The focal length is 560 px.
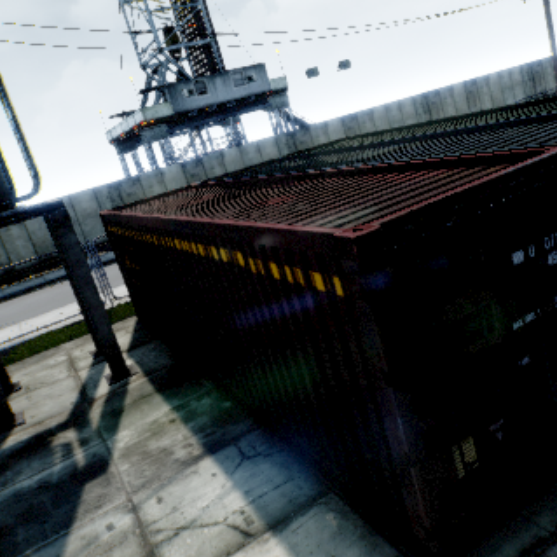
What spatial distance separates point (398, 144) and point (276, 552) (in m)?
8.07

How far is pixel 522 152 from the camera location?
529 centimetres

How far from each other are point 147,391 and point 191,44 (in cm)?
3355

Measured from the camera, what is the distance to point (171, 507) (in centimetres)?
680

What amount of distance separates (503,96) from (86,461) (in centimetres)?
4193

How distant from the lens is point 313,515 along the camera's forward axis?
19.3ft

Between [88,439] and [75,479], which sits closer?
[75,479]

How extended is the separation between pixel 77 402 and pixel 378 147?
25.7ft

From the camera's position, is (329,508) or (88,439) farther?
(88,439)

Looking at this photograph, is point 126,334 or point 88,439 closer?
point 88,439

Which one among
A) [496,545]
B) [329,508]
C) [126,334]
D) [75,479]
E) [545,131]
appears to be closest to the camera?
[496,545]

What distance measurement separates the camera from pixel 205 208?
949 centimetres

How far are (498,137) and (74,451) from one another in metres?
8.00

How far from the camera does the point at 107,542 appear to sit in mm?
6552

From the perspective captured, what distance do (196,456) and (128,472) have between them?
98cm

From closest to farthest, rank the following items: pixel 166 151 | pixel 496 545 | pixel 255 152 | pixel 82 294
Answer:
pixel 496 545, pixel 82 294, pixel 255 152, pixel 166 151

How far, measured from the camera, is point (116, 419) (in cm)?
963

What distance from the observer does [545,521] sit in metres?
4.86

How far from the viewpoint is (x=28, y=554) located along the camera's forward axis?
22.3 feet

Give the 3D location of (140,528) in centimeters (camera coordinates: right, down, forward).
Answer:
(-155, 283, 661)

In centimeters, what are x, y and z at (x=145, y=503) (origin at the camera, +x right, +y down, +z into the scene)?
(-159, 272, 704)

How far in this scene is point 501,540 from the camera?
482 cm

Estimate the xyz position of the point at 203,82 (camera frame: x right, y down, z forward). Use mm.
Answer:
(-4645, -12433, 35255)
